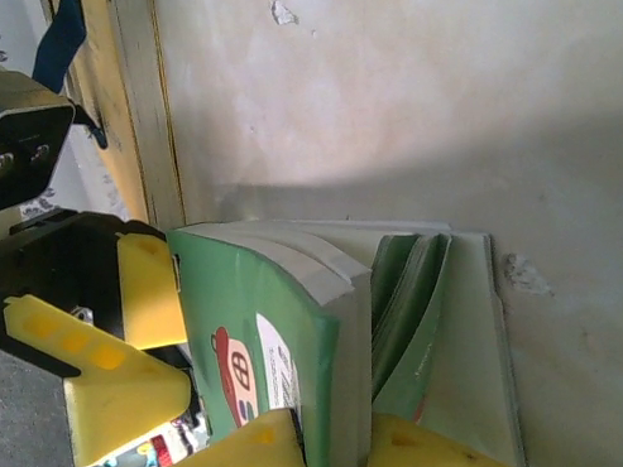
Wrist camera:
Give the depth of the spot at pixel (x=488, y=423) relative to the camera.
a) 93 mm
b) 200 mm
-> a
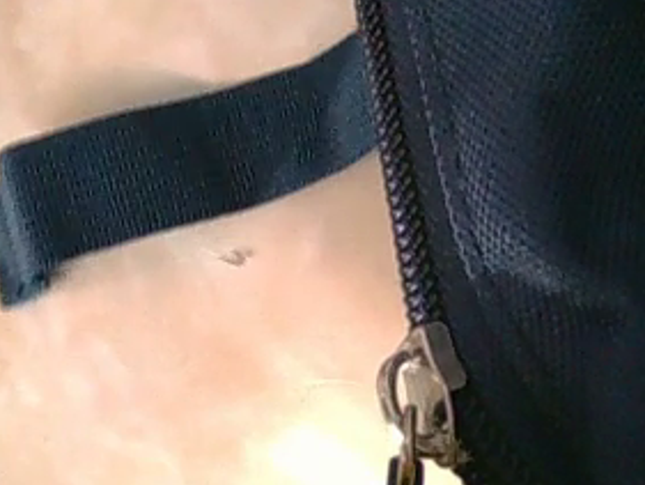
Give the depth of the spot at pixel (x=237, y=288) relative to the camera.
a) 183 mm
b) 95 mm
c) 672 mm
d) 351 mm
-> a
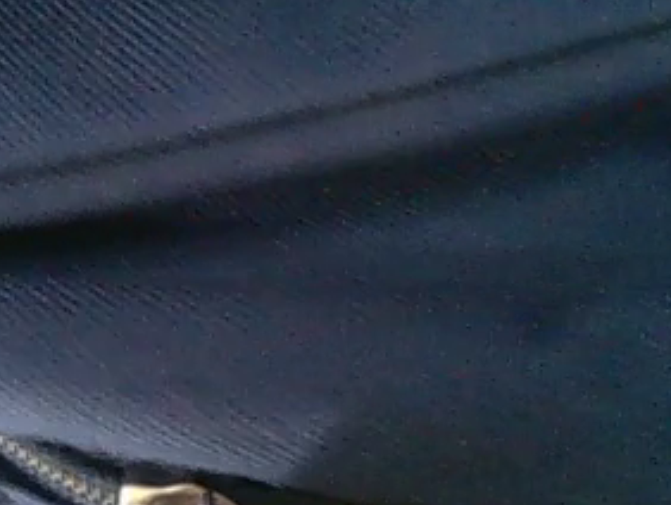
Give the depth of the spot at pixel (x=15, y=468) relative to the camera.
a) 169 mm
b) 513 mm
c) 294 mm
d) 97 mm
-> d
